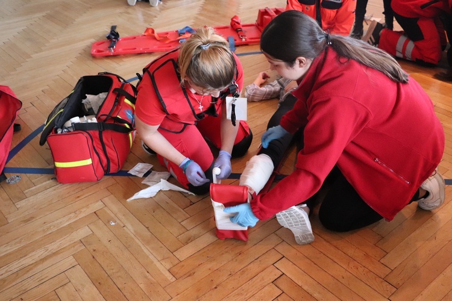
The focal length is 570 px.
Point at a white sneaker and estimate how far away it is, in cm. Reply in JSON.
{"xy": [433, 192], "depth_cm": 238.5}
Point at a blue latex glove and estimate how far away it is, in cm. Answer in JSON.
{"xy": [242, 215], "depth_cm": 221.8}
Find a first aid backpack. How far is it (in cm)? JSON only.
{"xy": [92, 129], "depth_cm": 268.3}
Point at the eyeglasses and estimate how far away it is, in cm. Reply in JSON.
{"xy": [205, 90], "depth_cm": 221.9}
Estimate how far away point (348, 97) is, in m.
1.96
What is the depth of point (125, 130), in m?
2.80
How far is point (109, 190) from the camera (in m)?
2.72
